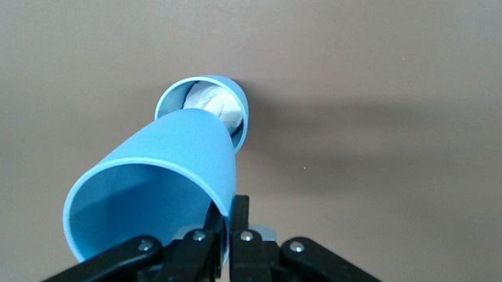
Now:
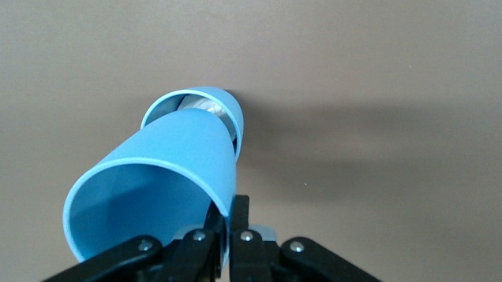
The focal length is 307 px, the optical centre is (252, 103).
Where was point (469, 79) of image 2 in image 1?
[458, 71]
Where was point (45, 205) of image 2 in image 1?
[58, 189]
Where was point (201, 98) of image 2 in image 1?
[209, 85]
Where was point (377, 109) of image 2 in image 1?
[373, 99]
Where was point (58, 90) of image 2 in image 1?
[71, 78]
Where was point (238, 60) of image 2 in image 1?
[243, 51]
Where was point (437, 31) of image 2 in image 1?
[430, 25]
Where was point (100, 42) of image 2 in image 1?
[112, 33]
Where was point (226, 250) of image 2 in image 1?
on the gripper
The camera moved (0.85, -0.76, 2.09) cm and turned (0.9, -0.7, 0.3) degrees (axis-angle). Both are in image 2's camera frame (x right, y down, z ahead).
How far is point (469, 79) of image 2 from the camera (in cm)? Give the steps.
In image 1: (458, 71)
Lens distortion: small
With the camera's turn undone = (458, 71) rotated by (-0.9, 0.7, -0.3) degrees = (463, 75)
Disparity in x = 463 − 469 = -6 px, too small to triangulate
Estimated depth ≈ 31.0 cm
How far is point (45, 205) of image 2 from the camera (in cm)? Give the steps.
In image 1: (58, 189)
Lens distortion: small
With the camera's turn undone = (58, 189) rotated by (-0.9, 0.7, -0.3) degrees = (63, 195)
Disparity in x = 63 − 45 = 18 px
Pixels from centre = 63 − 252 = -189 px
Depth = (focal length × move right − pixels from centre × move ahead) / disparity = (307 × 0.85 − (-189) × 2.09) / 18 = (260.95 − (-395.01)) / 18 = 655.96 / 18 = 36.4 cm
